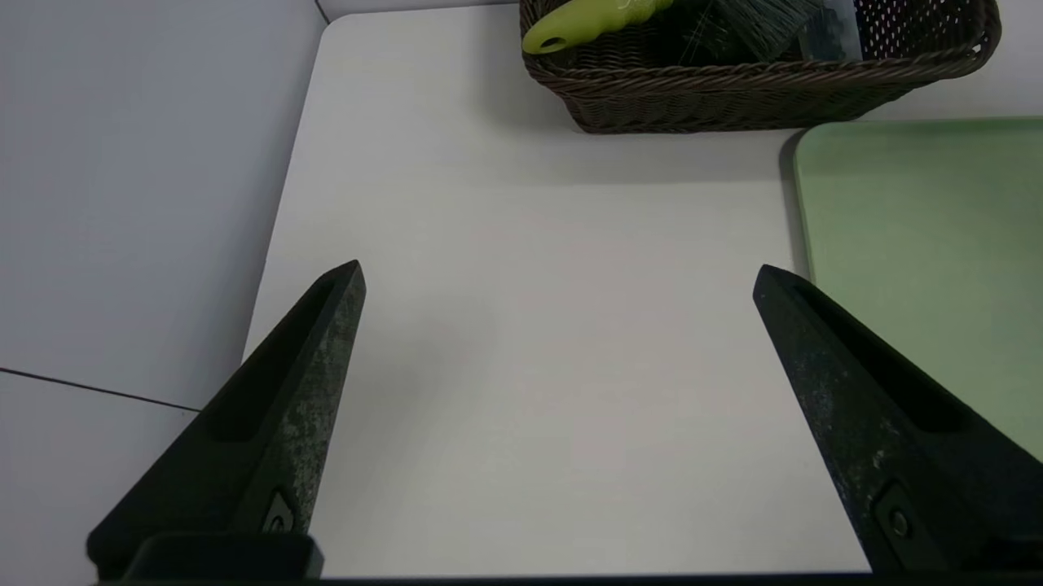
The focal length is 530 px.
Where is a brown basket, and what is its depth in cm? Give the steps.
Location: (929, 37)
Edges: (550, 89), (995, 48)
Size in the image = sqrt((995 - 550)^2 + (89 - 48)^2) = 447 px
True size: about 27.2 cm
Depth = focal length * true size / size in the image = 530 * 27.2 / 447 = 32.3 cm
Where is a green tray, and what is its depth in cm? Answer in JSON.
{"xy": [921, 190], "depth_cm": 38.9}
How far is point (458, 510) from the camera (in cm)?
34.8
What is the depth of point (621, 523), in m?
0.33
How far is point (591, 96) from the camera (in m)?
0.35
